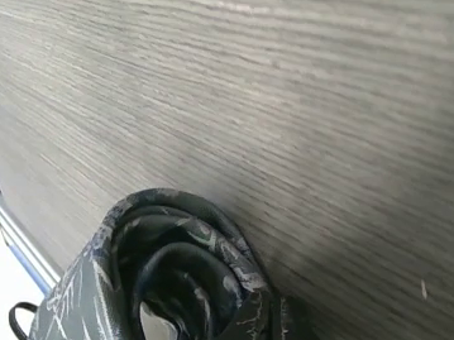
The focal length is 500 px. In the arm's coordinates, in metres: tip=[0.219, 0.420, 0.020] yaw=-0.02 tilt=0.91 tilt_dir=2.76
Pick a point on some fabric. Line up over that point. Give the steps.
Fabric: pixel (166, 259)
Where the gripper would land: (275, 303)
Gap right in the picture ≈ -0.023 m
Gap up in the picture ≈ 0.014 m
Picture right, in the arm's axes = (cos(yaw), sin(yaw)) = (cos(-0.02), sin(-0.02)) = (1.000, -0.020)
Picture up, in the arm's axes = (-sin(yaw), cos(yaw)) = (0.020, 1.000)
Move = gap right · picture right + gap up · picture up = -0.023 · (1.000, -0.020) + 0.014 · (0.020, 1.000) = (-0.023, 0.014) m
Goal = tip + move = (0.219, 0.420) + (-0.023, 0.014) = (0.196, 0.434) m
Length of the move = √((-0.023)² + 0.014²) = 0.027 m
Lined up already (within 0.02 m)? 0.027 ≥ 0.02, so no
